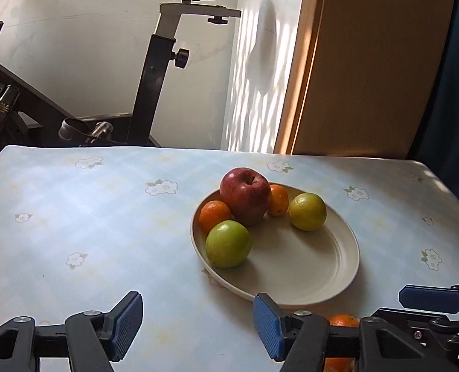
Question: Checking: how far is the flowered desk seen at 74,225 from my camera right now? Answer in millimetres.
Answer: 350 millimetres

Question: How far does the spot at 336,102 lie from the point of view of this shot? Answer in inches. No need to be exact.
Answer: 22 inches

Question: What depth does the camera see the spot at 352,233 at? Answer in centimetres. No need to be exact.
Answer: 37 centimetres

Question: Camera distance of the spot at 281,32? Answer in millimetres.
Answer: 627 millimetres

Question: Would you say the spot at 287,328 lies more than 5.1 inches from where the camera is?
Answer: No

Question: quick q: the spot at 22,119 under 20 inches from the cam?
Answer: No

